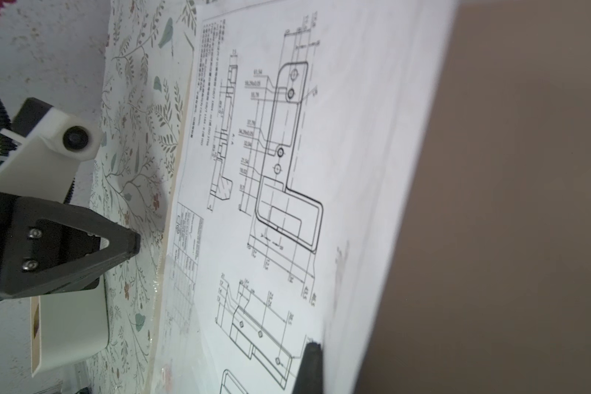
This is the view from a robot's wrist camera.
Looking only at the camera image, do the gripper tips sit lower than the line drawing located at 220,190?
Yes.
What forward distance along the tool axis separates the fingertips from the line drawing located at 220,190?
Still 7.6 cm.
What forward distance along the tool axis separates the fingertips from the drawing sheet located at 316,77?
Still 4.8 cm.
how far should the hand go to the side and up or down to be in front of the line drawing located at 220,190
Roughly 5.8 cm left and 3.4 cm up.
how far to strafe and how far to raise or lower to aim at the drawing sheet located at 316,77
Just 0.1 cm left and 8.9 cm up.
